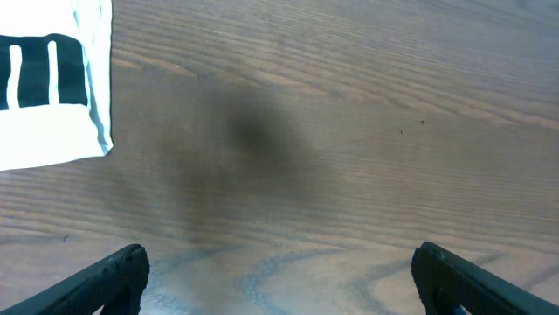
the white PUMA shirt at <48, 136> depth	250 mm.
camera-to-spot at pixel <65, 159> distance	262 mm.
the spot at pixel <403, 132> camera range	356 mm.
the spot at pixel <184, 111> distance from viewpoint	304 mm.
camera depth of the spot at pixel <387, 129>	352 mm.
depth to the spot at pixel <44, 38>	274 mm.
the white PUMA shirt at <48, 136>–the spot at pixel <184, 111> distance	121 mm.
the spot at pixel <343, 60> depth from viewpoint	375 mm.
